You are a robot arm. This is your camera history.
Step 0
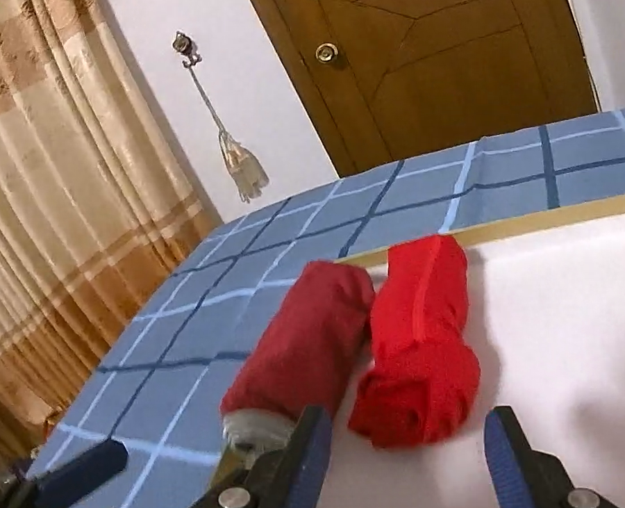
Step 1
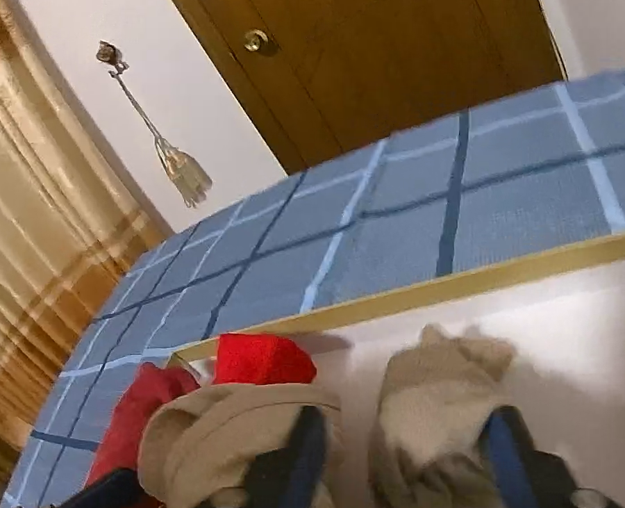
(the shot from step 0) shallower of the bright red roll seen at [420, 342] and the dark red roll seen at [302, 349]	bright red roll
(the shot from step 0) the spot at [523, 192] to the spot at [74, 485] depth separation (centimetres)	20.8
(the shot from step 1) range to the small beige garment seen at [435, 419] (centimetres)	11.7
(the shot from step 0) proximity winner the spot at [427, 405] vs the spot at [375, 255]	spot at [427, 405]
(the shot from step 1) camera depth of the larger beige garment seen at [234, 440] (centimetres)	11.5
